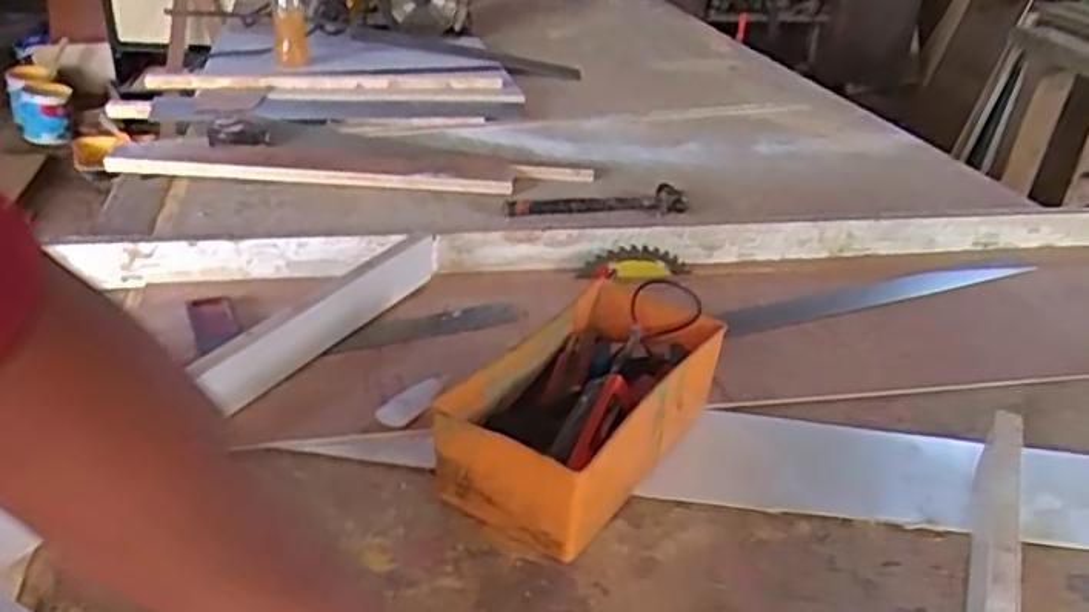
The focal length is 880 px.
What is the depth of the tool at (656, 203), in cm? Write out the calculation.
Opposite edges: (507, 202), (686, 197)
Physical size parallel to the image plane ≈ 23.2 cm
Size in pixels = √((686 - 507)² + (202 - 197)²) = 179 px
Depth = focal length · physical size / size in pixels = 880 · 23.2 / 179 = 114.1 cm
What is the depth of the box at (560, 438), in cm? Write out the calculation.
Opposite edges: (674, 280), (473, 516)
Physical size parallel to the image plane ≈ 23.5 cm
Size in pixels = √((674 - 473)² + (516 - 280)²) = 310 px
Depth = focal length · physical size / size in pixels = 880 · 23.5 / 310 = 66.7 cm
